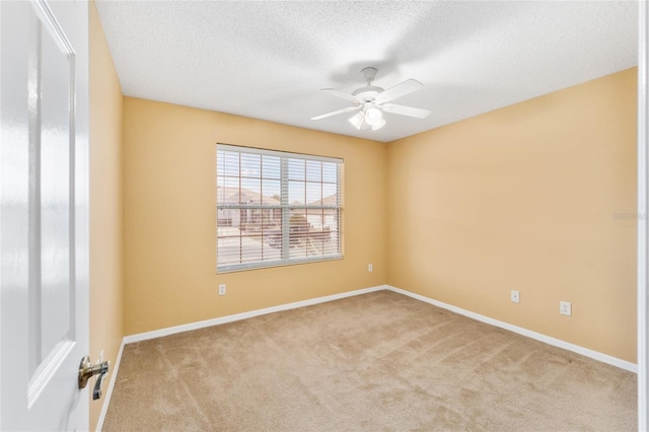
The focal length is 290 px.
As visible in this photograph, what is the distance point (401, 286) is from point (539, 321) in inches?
76.5

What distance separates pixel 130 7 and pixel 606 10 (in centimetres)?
281

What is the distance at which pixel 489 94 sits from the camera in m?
2.93

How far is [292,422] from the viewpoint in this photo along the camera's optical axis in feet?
6.10

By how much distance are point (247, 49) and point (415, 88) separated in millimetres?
1244

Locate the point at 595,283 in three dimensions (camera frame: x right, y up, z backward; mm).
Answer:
(2440, -607, -2621)

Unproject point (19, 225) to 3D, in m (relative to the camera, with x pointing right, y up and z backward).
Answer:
(-0.44, -0.01, -0.42)

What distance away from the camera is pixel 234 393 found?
83.8 inches

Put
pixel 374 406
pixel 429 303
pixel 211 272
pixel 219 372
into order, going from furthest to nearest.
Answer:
pixel 429 303, pixel 211 272, pixel 219 372, pixel 374 406

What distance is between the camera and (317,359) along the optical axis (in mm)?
2611

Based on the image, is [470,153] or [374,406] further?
[470,153]

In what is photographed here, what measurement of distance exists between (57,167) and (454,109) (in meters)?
3.61

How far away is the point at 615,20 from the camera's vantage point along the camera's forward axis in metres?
1.81

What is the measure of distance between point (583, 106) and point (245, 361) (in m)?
3.83

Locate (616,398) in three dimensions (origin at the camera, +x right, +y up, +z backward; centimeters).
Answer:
(207, -129, -207)

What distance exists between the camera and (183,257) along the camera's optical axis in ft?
10.6

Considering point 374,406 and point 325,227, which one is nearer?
point 374,406

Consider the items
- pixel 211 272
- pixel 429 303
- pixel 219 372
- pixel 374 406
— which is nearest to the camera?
pixel 374 406

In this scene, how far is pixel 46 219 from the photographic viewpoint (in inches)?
20.4

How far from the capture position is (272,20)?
1.83 m

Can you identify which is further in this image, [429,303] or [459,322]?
[429,303]

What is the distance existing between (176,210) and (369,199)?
2.82m

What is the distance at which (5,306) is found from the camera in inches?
14.9
